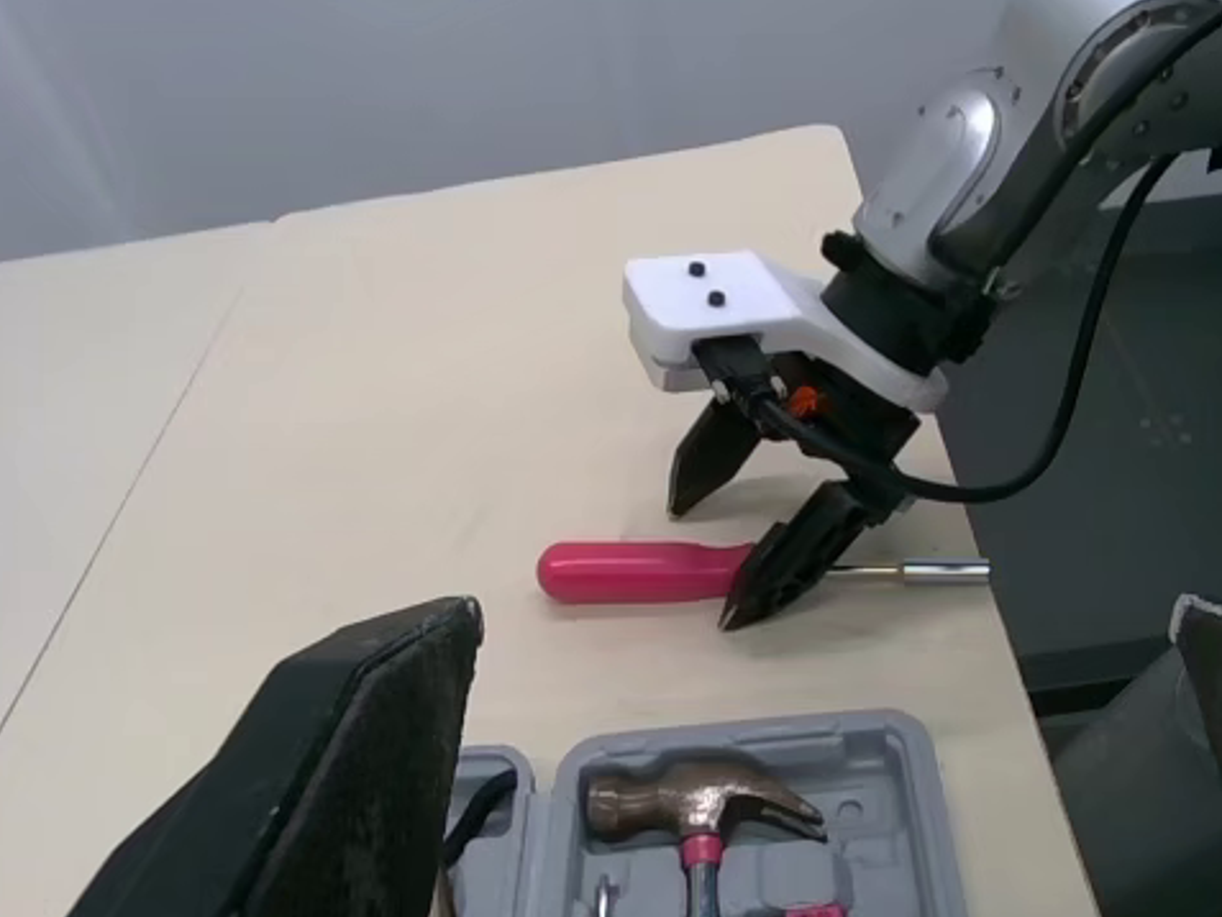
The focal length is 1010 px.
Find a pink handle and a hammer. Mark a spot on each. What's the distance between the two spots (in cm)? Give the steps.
Pink handle: at (577, 569), depth ≈ 38.3 cm
Hammer: at (698, 800), depth ≈ 30.7 cm
Difference in the image plane ≈ 8.3 cm
Depth difference = 38.3 - 30.7 = 7.6 cm
Straight-line distance = √(difference in the image plane² + depth difference²) = √(8.3² + 7.6²) = 11.3 cm
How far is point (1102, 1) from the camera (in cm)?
26.8
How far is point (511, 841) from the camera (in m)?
0.306
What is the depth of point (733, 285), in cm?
31.2
